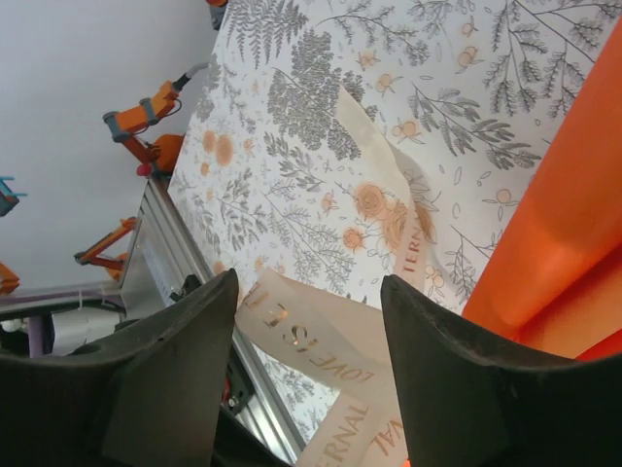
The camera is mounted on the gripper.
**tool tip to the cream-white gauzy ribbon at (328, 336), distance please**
2.2cm, roughly.

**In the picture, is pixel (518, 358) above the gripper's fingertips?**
No.

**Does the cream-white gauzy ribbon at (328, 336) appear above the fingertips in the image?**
No.

